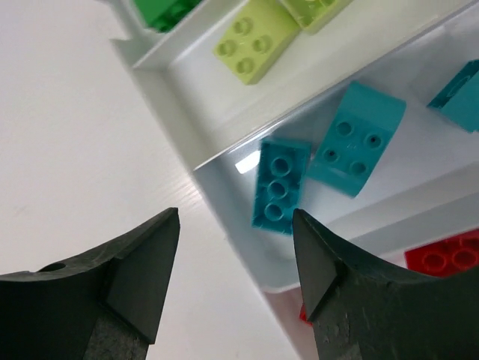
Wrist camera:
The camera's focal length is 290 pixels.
Query: If this photo were flipped left-to-right, on which side would the red lego located at x=453, y=255 appear, left or right?
Result: left
Query: Slicing the image top to bottom at a point between the red lego located at x=453, y=255 and the cyan lego located at x=367, y=121, would the cyan lego located at x=367, y=121 be in the left or right half?
Result: left
